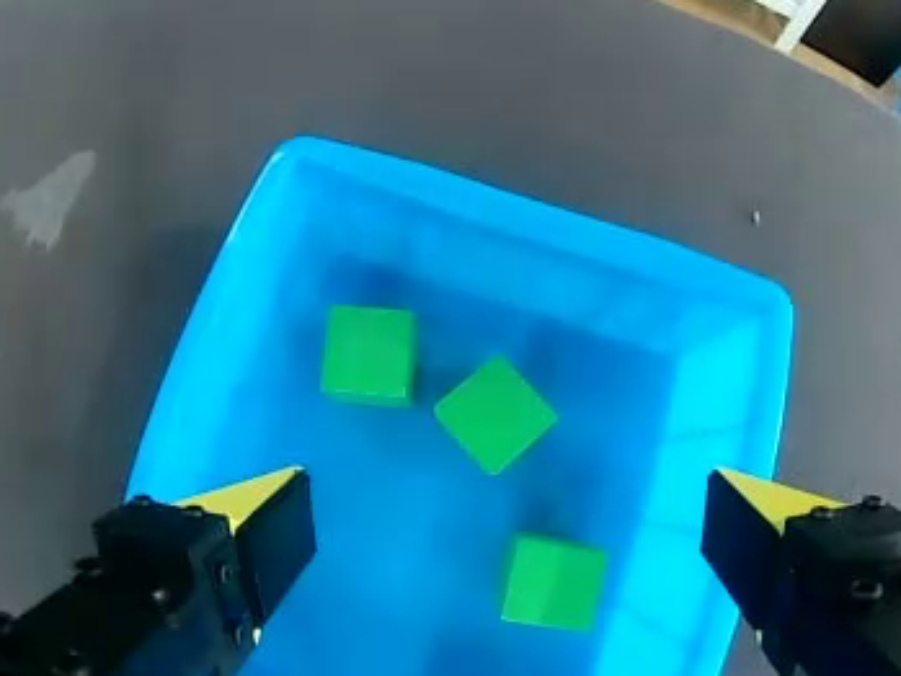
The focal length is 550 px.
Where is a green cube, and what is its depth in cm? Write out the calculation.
Position in the image: (370, 352)
Edges: (366, 403), (373, 308)
Span in pixels = sqrt((373 - 366)^2 + (403 - 308)^2) = 95 px
Actual span ≈ 3.2 cm
Depth = focal length * actual span / span in pixels = 550 * 3.2 / 95 = 18.5 cm
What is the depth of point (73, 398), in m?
0.181
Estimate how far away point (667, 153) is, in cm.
25.3
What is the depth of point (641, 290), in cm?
16.8
